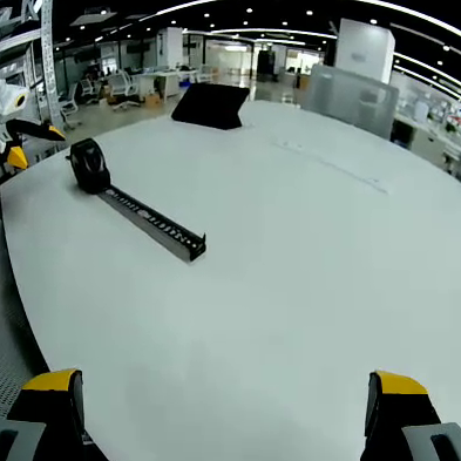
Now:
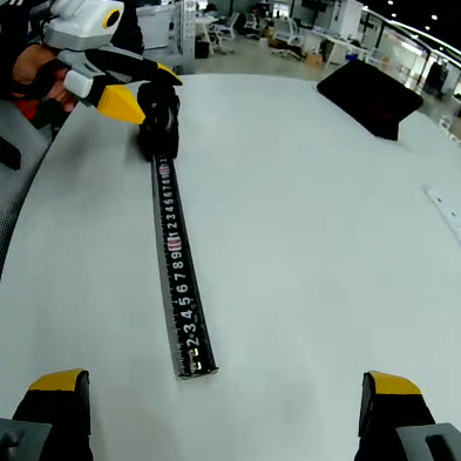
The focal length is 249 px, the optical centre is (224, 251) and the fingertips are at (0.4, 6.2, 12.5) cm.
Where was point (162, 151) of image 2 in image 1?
[100, 186]
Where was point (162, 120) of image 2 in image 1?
[96, 163]
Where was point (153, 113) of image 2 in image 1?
[88, 160]
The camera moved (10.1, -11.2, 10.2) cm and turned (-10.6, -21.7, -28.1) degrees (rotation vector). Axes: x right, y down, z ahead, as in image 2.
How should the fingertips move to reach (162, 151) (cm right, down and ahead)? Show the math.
In image 1: (100, 186)
Lens distortion: noticeable, but triangulation still works here
Without the rotation = (100, 186) rotated by (10.6, 21.7, 28.1) degrees = (249, 113)
Parallax in x = 249 - 162 = 87 px
Pixels from centre = 249 - 224 = 25 px
Depth = (focal length * move right - pixels from centre * move ahead) / parallax = (249 * 10.1 - 25 * 10.2) / 87 = (2514.9 - 255) / 87 = 2259.9 / 87 = 26.0 cm
Right of the camera ~ -7.0 cm
Down from the camera ~ -11.3 cm
Offset = (right, down, depth) - fingertips = (-7.0, -11.3, 26.0) - (0.4, 6.2, 12.5) = (-7.4, -17.5, 13.5) cm
Would the fingertips close on that exact spot? no
